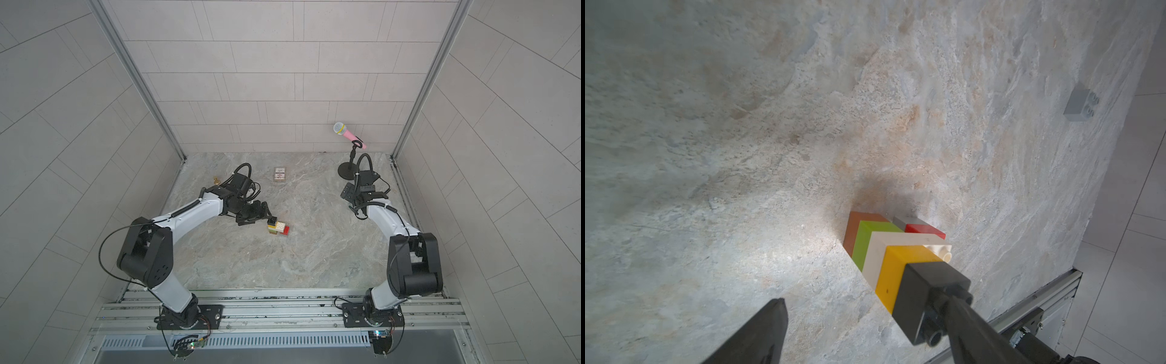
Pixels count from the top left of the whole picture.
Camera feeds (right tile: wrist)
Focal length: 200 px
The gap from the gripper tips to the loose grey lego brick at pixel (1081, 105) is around 37.7 cm.
